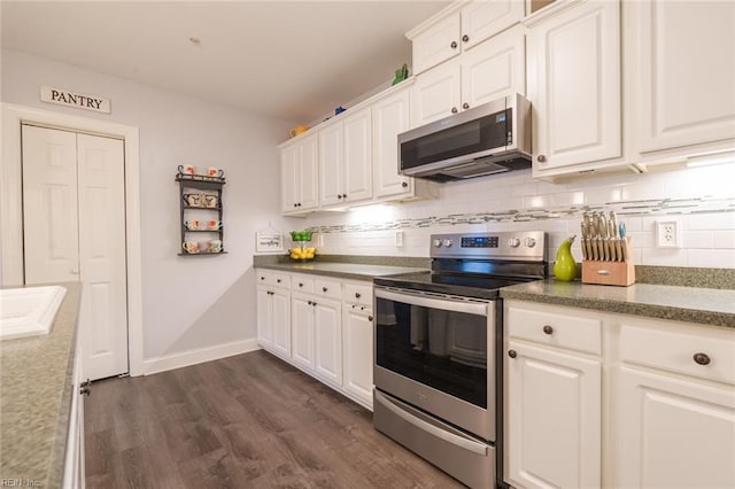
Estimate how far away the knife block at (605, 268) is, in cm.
157.6
